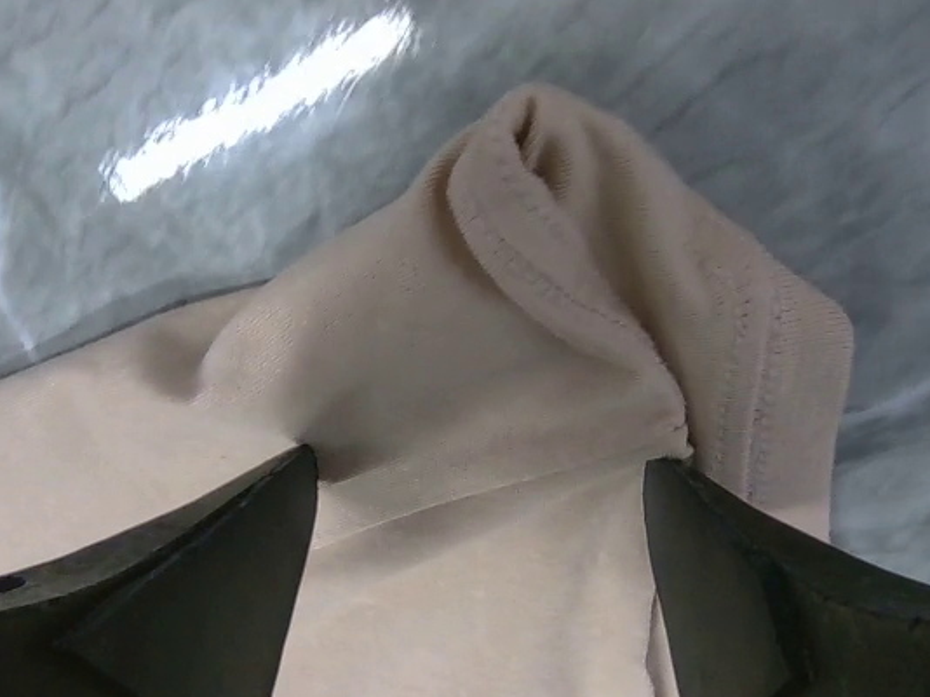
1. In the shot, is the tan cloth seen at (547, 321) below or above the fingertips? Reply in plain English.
In the shot, the tan cloth seen at (547, 321) is above the fingertips.
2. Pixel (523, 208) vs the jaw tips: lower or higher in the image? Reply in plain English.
Pixel (523, 208) is higher in the image.
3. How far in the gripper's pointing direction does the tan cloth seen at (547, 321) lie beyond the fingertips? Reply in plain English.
About 0.6 cm.
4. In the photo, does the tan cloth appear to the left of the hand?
No.
